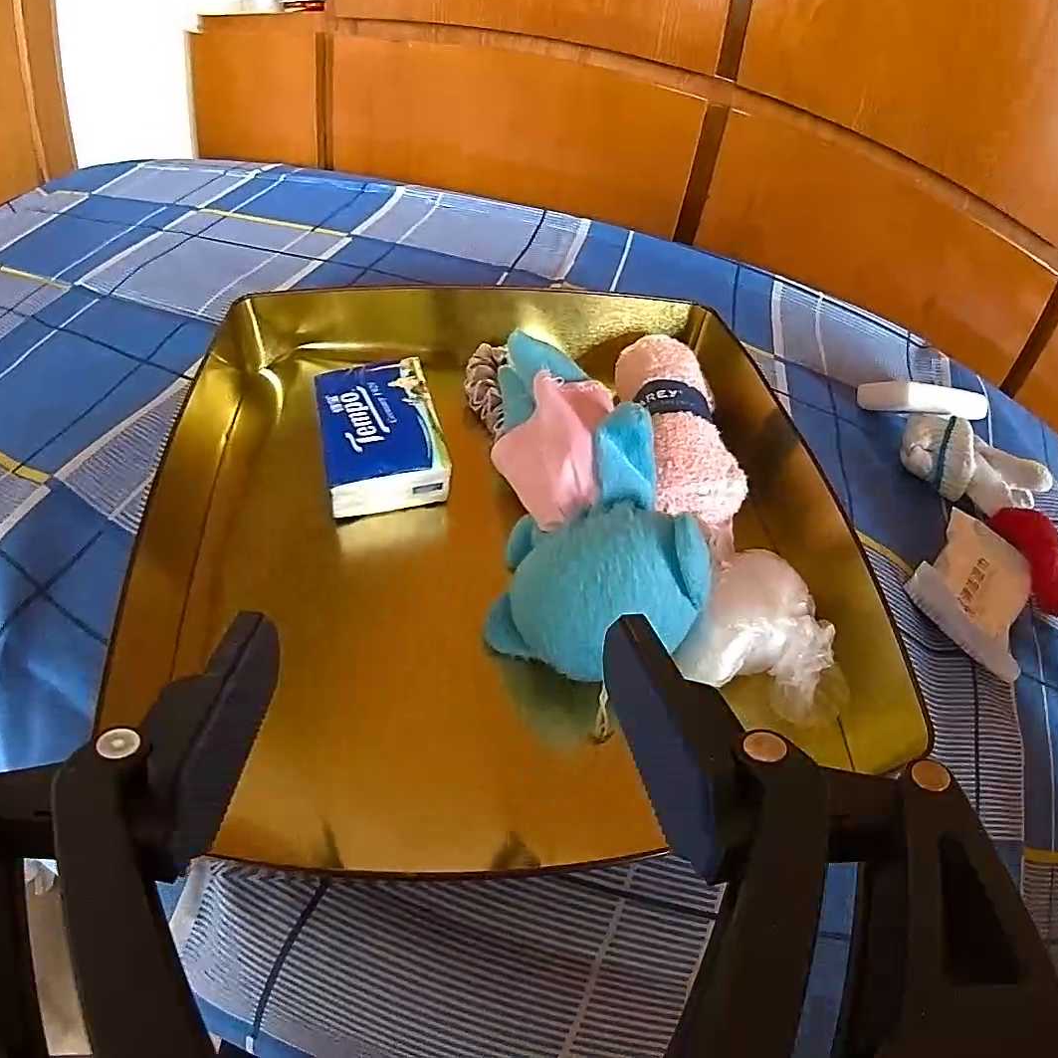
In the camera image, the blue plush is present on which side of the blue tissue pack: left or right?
right

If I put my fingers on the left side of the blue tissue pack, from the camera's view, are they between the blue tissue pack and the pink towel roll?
no

